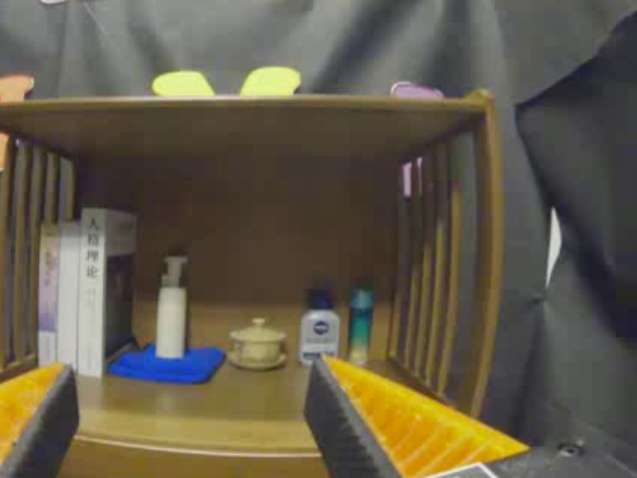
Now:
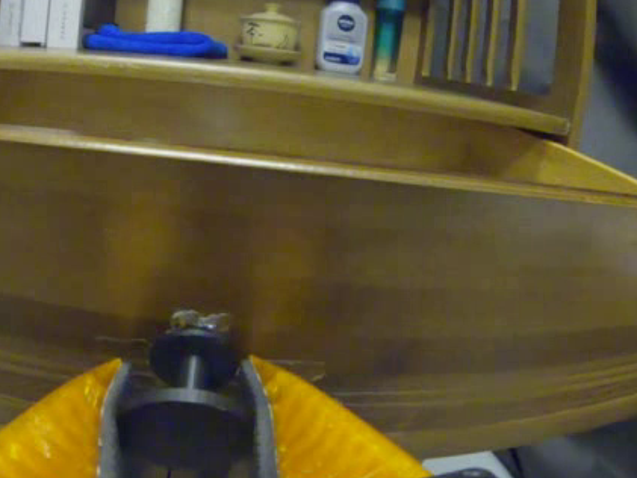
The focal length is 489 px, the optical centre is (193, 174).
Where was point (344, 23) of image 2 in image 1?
[319, 328]
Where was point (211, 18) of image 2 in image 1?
[209, 327]
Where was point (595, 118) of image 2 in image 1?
[572, 324]
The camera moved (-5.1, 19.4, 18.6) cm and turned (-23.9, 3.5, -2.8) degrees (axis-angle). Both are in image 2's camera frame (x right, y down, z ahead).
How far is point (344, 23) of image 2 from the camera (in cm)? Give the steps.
Same point in image 1: (319, 328)
Lens distortion: too large to triangulate
Depth ≈ 58.4 cm
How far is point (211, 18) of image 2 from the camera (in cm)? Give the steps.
Same point in image 1: (209, 327)
Lens distortion: too large to triangulate
Depth ≈ 62.9 cm
